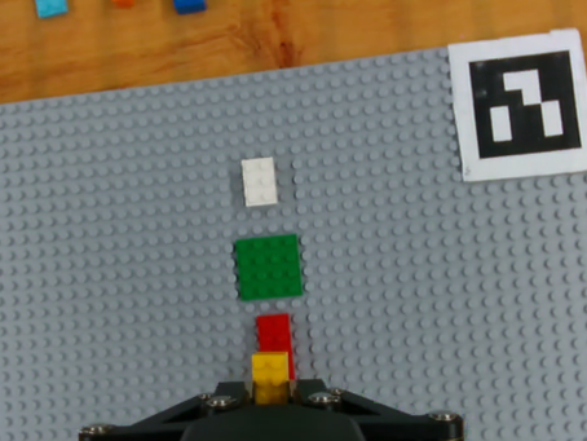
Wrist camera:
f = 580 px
If this shot were displayed mirrored, like a selfie preview, is the baseplate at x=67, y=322 on the right or left of the green brick at x=268, y=267?
right
If the baseplate had been mistakenly moved to exactly where the green brick at x=268, y=267 is, which way would it need to go back in the image, right or left?
left
